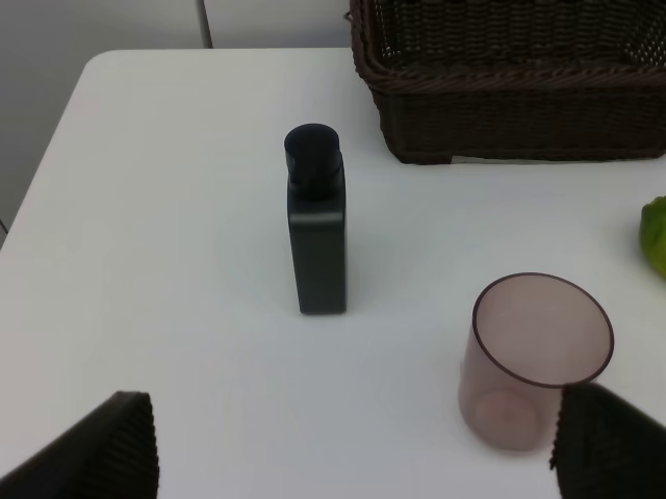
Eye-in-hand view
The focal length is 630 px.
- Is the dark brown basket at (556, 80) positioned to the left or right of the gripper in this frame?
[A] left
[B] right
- B
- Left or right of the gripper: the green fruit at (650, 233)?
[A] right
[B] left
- A
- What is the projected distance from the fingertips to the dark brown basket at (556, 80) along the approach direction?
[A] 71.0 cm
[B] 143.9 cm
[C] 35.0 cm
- C
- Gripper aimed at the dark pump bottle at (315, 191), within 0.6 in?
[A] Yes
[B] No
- B
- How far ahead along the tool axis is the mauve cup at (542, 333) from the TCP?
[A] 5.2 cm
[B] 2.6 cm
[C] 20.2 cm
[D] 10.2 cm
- C
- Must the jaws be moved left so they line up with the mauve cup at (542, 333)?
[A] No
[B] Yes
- A
